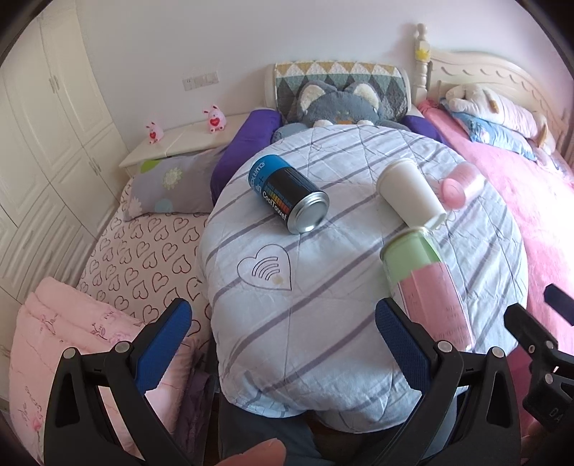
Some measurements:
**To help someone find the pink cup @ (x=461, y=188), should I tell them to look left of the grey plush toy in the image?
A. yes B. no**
B

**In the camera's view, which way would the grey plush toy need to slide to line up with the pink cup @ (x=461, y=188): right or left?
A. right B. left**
A

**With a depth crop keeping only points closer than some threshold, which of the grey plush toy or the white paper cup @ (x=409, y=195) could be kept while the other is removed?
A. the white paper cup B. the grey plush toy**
A

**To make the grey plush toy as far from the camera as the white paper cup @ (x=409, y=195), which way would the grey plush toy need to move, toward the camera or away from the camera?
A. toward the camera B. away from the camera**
A

